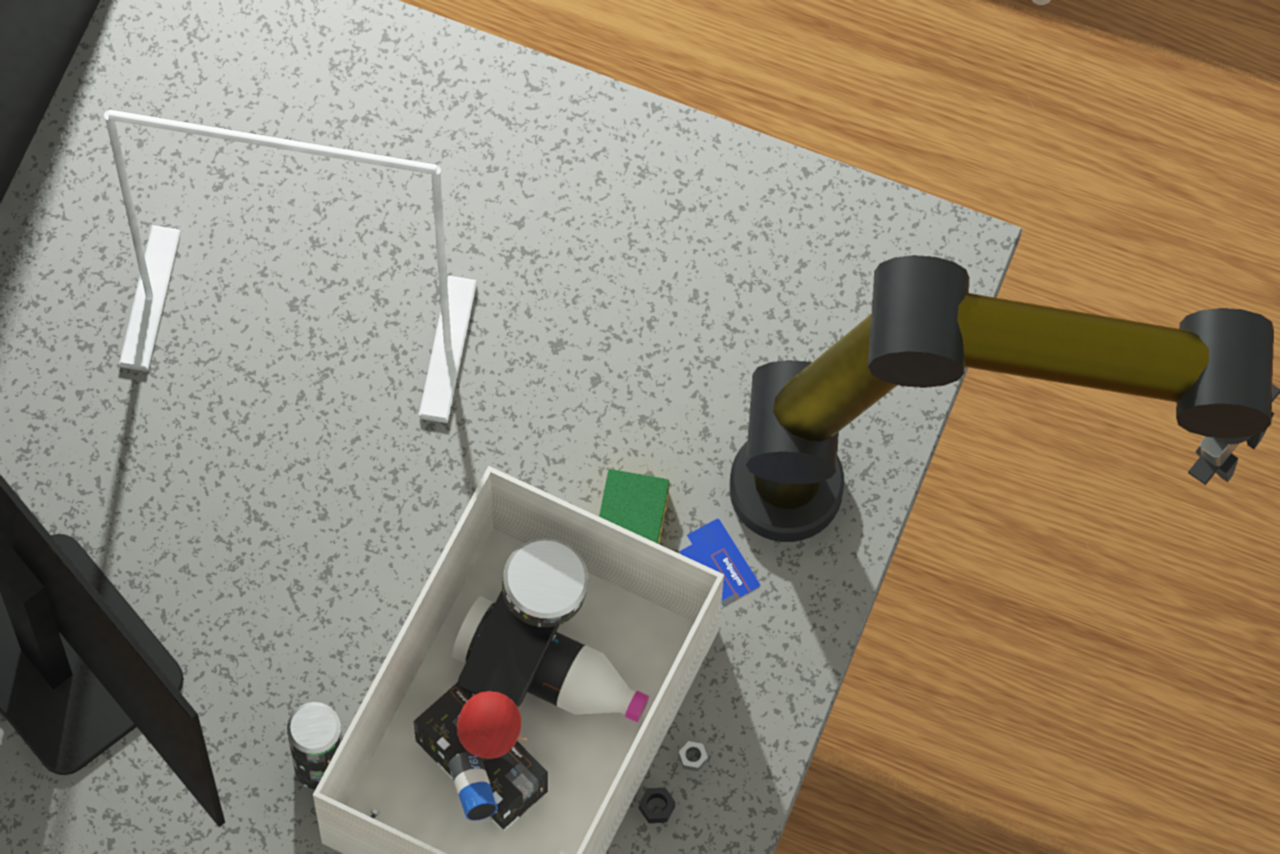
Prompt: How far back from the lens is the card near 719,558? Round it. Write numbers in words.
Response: Four hundred seventy-three centimetres

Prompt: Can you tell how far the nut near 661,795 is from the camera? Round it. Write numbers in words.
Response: Four hundred sixty-two centimetres

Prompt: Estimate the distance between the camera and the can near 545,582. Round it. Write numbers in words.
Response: Four hundred fifty-eight centimetres

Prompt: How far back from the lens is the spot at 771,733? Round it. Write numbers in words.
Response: Four hundred sixty-six centimetres

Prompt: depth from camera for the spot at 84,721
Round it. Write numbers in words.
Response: Four hundred sixty-four centimetres

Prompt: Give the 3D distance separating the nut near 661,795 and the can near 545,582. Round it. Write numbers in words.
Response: Twenty-five centimetres

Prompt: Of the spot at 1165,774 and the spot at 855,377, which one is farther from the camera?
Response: The spot at 1165,774

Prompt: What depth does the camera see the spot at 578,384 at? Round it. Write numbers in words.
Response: Four hundred seventy-nine centimetres

